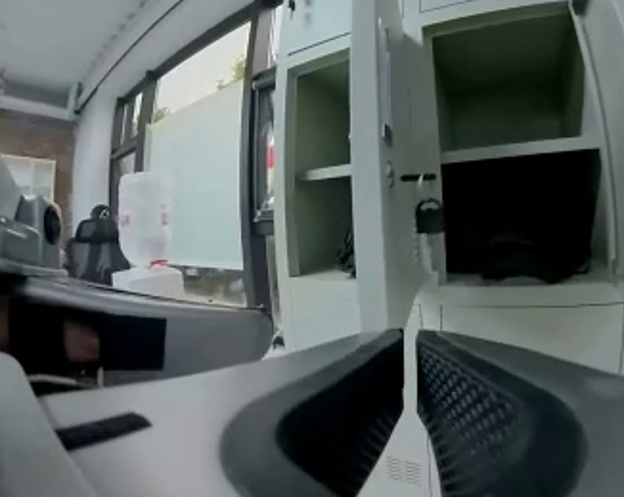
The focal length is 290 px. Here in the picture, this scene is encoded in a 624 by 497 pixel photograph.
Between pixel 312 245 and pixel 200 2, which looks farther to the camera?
pixel 200 2

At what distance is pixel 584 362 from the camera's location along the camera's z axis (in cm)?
27.9

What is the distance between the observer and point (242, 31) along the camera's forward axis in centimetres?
187.3

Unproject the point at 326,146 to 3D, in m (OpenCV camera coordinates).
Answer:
(0.026, -0.233, 0.650)

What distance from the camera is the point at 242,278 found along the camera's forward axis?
191.4 centimetres

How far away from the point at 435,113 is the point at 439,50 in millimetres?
198

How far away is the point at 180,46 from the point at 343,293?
2.91 m

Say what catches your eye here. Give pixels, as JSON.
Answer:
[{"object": "small dark lock", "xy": [425, 215]}]

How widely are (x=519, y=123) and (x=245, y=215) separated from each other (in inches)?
57.39

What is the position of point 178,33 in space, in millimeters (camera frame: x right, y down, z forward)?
(-1269, -1724, 2127)

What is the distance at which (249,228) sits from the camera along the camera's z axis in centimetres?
171.1

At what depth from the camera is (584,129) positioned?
32.9 cm

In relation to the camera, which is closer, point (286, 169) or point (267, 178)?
point (286, 169)

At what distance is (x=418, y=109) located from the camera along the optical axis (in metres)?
0.38

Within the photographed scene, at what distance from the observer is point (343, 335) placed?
0.52 m

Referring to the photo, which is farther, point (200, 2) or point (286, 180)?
point (200, 2)

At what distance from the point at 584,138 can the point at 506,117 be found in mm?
419

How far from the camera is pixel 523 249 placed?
0.33m
